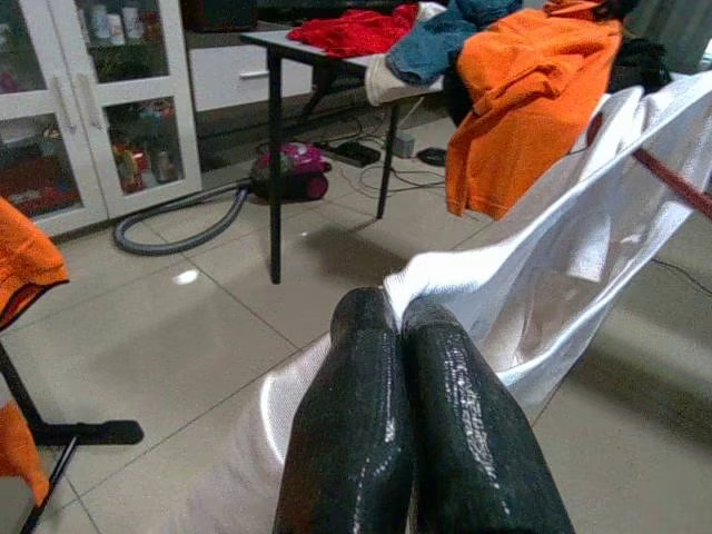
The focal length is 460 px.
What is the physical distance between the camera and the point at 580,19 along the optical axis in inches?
28.69

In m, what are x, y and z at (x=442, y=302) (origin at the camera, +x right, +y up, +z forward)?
(0.018, -0.007, 0.100)

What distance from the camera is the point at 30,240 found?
1.615ft

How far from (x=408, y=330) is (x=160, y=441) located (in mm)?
999

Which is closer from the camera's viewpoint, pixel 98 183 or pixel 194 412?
pixel 194 412

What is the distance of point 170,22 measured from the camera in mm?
1316

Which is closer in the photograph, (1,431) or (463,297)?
(463,297)

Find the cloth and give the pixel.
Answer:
[534, 279]

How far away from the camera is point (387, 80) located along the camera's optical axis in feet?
2.555

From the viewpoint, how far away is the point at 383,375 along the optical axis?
65mm

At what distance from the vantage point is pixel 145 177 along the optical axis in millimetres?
1484

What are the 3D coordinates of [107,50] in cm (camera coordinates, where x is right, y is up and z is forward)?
(-72.0, 62.4, 127.6)

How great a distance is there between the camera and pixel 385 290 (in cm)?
9.0

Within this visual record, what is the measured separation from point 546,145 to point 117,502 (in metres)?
0.962

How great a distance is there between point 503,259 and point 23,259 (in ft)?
1.844

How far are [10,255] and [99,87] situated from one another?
3.230 ft

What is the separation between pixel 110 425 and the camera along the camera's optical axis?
2.947 feet

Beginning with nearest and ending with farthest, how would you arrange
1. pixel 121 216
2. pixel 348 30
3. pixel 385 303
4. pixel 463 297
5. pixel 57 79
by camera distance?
pixel 385 303, pixel 463 297, pixel 348 30, pixel 57 79, pixel 121 216
